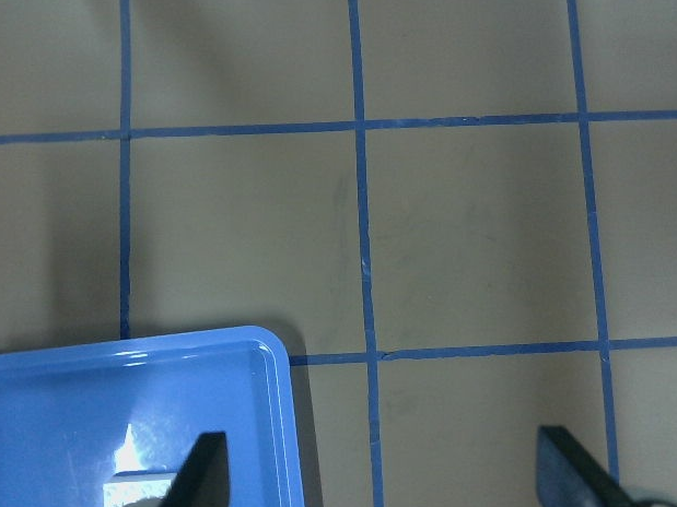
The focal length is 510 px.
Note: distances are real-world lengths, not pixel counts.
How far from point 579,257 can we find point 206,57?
443mm

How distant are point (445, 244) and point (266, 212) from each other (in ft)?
0.617

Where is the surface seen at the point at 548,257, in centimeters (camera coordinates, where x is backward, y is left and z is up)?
(-52.6, -21.8, -0.4)

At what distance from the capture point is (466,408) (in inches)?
20.15

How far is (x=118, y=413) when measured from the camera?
50.5cm

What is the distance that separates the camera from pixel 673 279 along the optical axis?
0.526 metres

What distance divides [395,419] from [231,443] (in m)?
0.165

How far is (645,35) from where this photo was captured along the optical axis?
54.8cm

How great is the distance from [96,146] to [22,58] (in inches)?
4.95

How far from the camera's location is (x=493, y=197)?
0.531 m

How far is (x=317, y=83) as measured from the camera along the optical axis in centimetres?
53.8

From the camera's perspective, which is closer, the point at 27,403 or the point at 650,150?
the point at 27,403

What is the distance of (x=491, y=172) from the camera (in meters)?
0.533

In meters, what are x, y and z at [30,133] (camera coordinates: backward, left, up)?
(-0.528, 0.320, 0.124)

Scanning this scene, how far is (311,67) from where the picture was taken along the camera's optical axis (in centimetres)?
53.9

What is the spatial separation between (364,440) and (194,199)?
30.0 cm

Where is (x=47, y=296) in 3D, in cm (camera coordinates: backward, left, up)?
(-51.4, 29.4, -4.4)

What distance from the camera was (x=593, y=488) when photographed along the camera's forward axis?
112 millimetres

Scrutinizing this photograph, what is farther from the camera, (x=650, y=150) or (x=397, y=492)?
(x=650, y=150)

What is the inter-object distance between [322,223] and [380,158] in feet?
0.299
